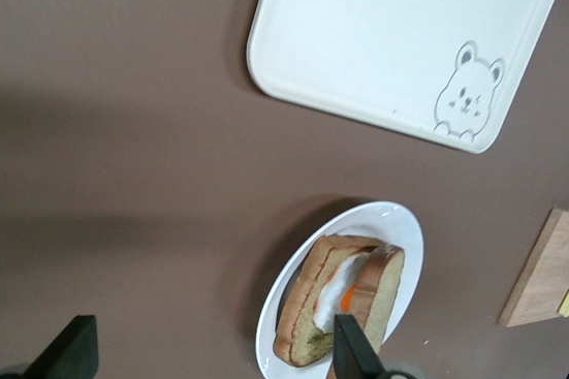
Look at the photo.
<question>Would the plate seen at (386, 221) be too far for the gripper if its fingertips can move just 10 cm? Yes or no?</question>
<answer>yes</answer>
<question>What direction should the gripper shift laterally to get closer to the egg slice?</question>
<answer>right</answer>
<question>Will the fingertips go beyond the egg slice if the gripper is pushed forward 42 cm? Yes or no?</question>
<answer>yes</answer>
